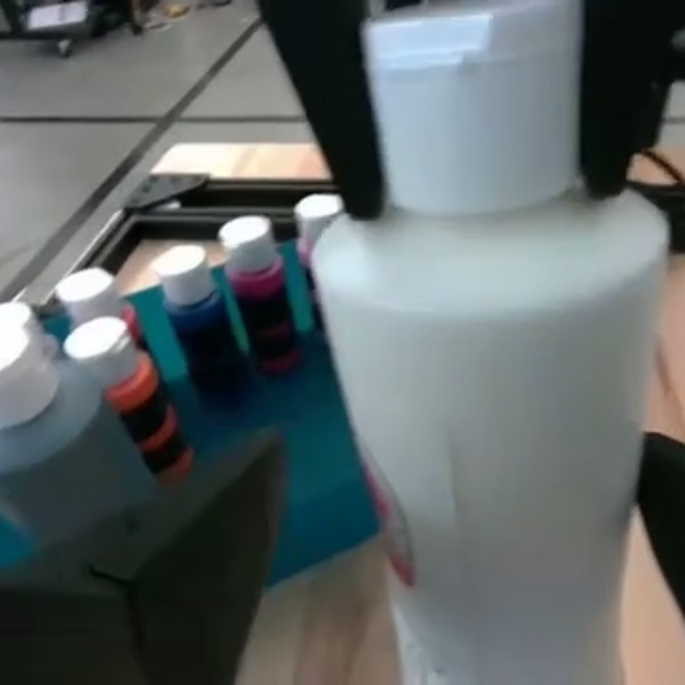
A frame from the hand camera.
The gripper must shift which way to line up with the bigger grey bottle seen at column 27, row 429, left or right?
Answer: left
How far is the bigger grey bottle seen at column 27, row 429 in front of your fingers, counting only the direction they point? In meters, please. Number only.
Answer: 0.075
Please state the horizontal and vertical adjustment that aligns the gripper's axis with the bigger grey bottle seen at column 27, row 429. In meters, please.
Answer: 0.129 left and 0.034 down
